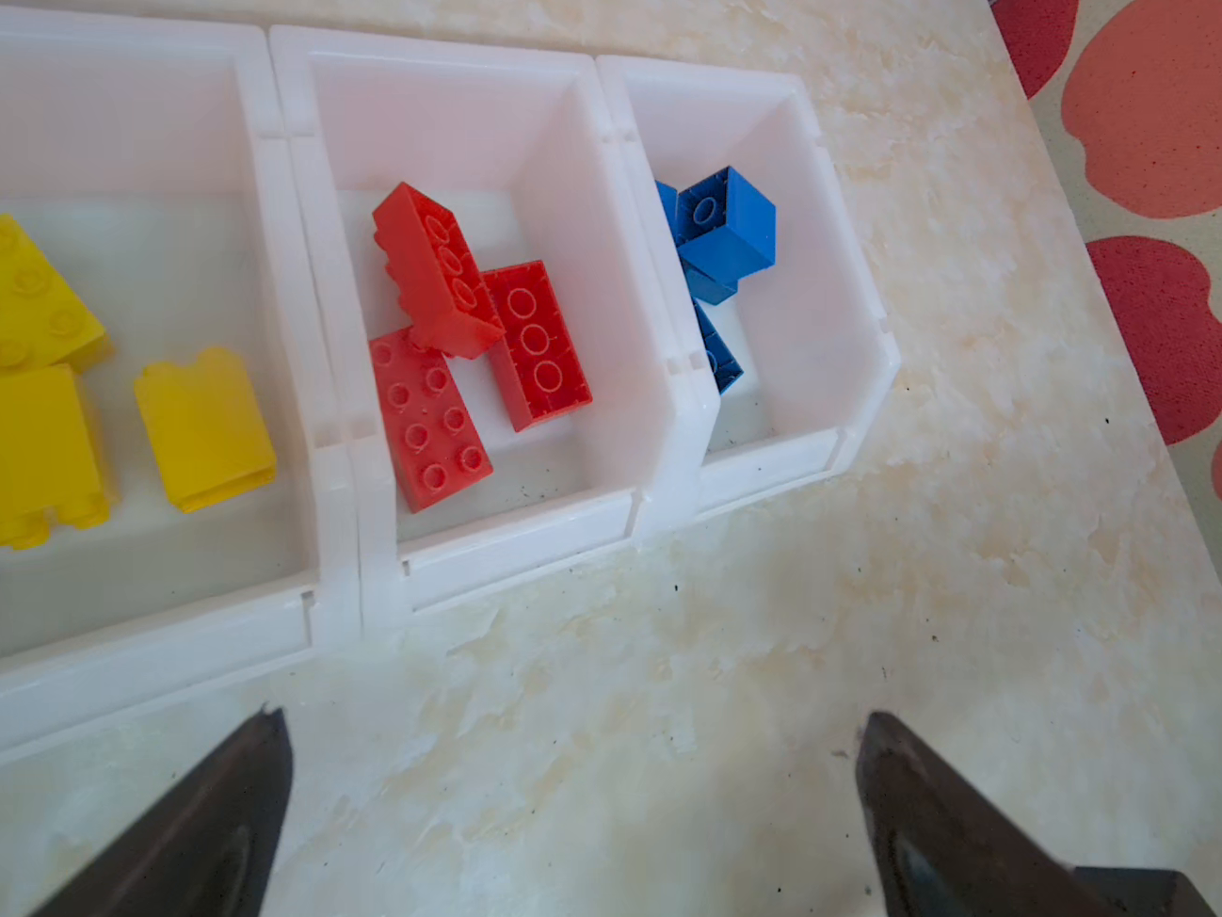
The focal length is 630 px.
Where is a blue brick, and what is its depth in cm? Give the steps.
Position in the image: (727, 215)
Edge pixels: (702, 181), (749, 274)
Apparent span = sqrt((749 - 702)^2 + (274 - 181)^2) = 104 px
Real span: about 4.7 cm
Depth = focal length * real span / apparent span = 630 * 4.7 / 104 = 28.5 cm
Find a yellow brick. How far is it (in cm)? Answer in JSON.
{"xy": [200, 407], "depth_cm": 20.3}
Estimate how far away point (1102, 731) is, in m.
0.395
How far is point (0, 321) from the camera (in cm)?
19.7
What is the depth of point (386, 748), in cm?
23.0
